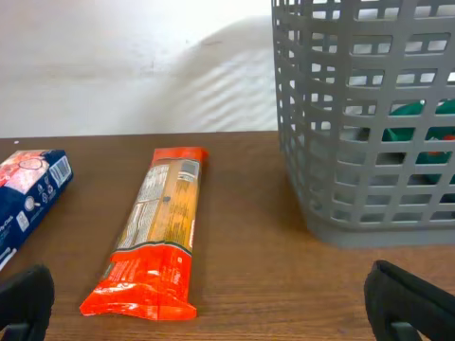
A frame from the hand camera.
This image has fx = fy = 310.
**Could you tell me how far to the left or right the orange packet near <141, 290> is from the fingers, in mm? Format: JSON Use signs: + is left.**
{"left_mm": 63}

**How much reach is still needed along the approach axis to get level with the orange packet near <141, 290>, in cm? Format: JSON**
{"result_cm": 11.9}

